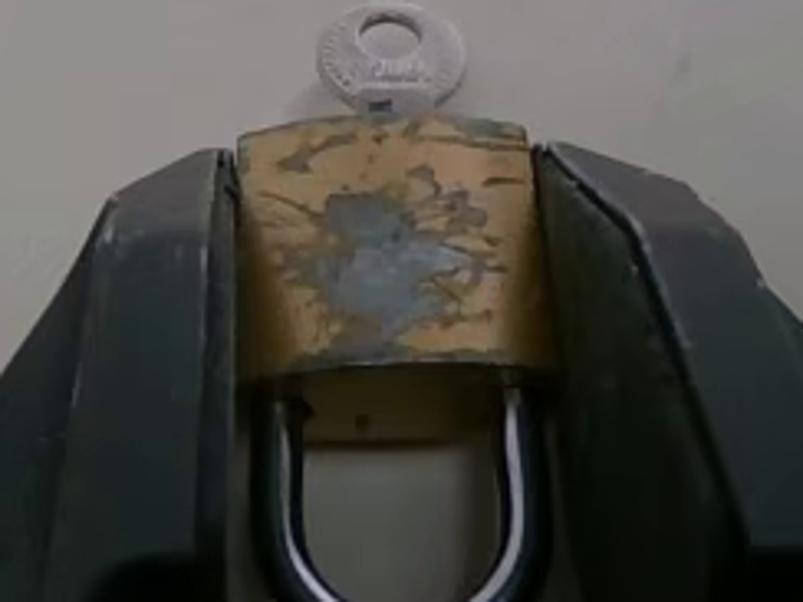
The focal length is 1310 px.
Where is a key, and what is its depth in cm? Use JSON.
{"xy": [389, 60], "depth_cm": 11.6}
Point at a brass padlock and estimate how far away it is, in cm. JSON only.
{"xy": [389, 251], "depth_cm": 9.0}
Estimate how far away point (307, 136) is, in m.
0.097
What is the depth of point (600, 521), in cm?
7.7
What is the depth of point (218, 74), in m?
0.117
